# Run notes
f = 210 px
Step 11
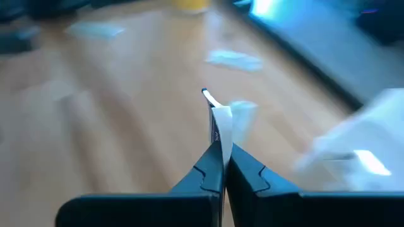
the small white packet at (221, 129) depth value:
0.098 m
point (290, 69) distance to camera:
0.393 m
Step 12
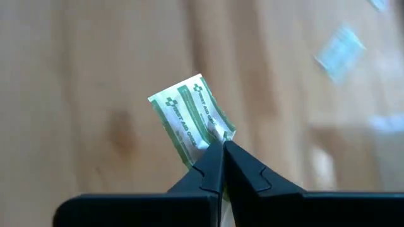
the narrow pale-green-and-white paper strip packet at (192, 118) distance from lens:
0.106 m
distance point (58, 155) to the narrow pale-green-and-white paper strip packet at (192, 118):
0.095 m
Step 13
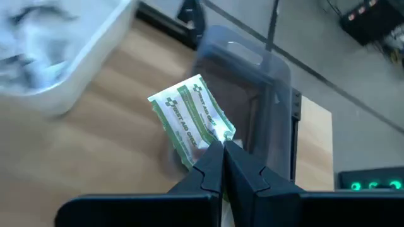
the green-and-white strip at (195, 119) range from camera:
0.107 m
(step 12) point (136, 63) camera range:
0.159 m
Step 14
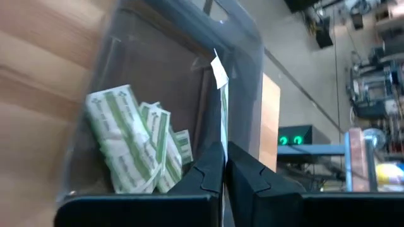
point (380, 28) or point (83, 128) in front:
Point (83, 128)
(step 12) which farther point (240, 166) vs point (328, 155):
Point (328, 155)
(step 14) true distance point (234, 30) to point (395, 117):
5.206 m
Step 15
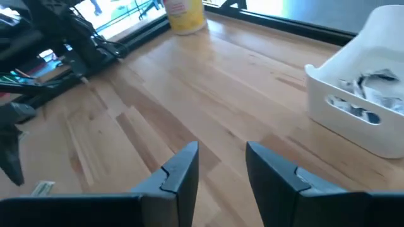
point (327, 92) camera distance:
0.237 m
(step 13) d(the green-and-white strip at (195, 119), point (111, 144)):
0.166 m
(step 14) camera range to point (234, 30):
0.214 m
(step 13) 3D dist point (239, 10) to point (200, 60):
1.787 m
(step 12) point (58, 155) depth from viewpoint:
0.131 m
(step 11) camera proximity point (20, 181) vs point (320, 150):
Point (20, 181)
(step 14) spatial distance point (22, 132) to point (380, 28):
6.138 m
